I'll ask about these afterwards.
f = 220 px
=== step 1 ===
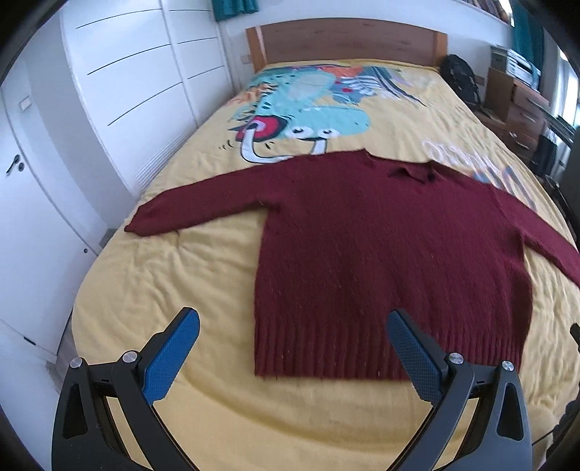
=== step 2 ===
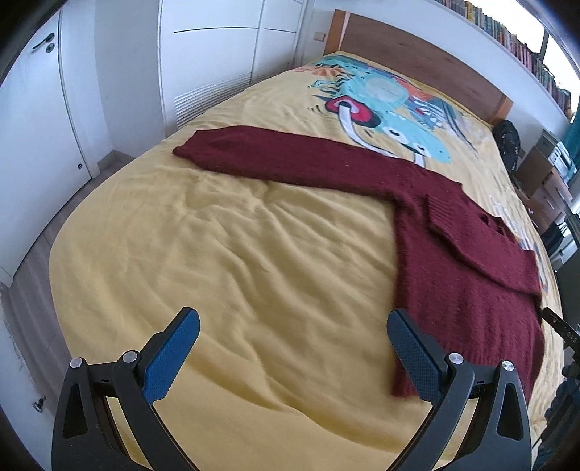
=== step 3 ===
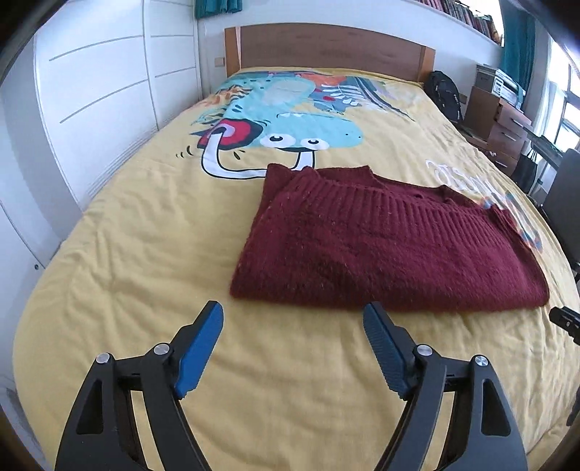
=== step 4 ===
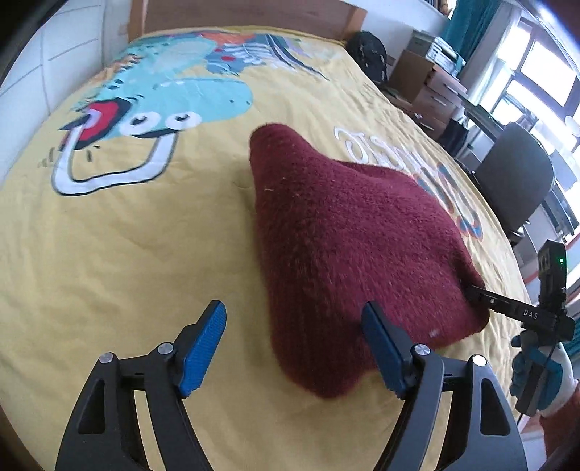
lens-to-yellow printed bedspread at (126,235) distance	18.3 cm
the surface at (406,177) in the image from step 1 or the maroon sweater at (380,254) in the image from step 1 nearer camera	the maroon sweater at (380,254) in the image from step 1
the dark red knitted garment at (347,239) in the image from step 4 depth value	15.5 cm
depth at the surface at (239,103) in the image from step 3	75.4 cm
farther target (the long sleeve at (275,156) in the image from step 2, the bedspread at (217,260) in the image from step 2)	the long sleeve
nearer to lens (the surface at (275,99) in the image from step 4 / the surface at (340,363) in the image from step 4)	the surface at (340,363) in the image from step 4
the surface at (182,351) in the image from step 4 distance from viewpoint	6.9 cm
